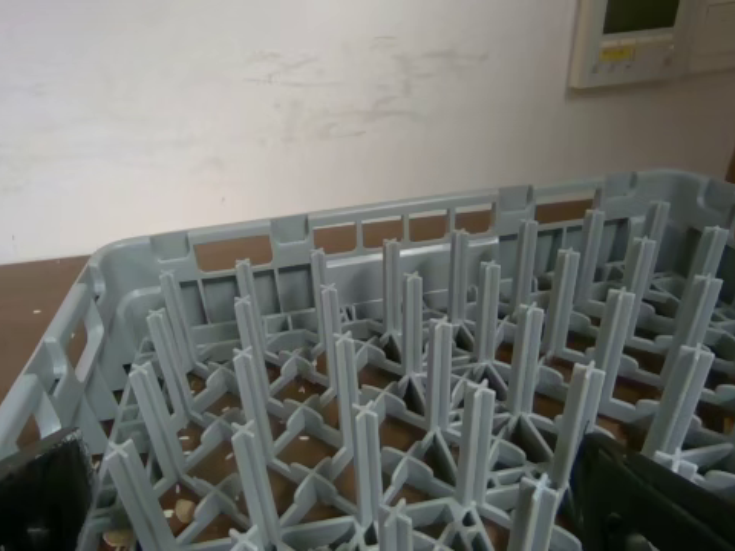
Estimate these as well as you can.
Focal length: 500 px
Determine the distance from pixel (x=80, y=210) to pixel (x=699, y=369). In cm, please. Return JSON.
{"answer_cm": 60.9}
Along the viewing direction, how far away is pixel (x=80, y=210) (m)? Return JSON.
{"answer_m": 0.569}
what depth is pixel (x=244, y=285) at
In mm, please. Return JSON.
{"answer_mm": 402}
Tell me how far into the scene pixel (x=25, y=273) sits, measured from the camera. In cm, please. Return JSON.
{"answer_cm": 55.4}
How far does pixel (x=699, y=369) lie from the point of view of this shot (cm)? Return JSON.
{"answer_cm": 25.4}
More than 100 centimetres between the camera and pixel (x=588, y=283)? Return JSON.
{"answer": false}
